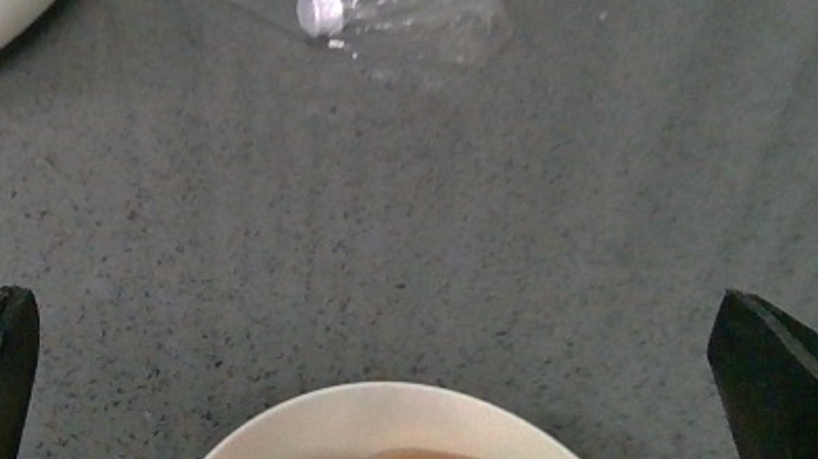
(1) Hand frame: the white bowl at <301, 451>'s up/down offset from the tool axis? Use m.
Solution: Down: 0.106 meters
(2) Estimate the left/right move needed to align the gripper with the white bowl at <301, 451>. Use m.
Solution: Left: 0.006 meters
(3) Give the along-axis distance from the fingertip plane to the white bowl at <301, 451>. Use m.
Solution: 0.065 meters
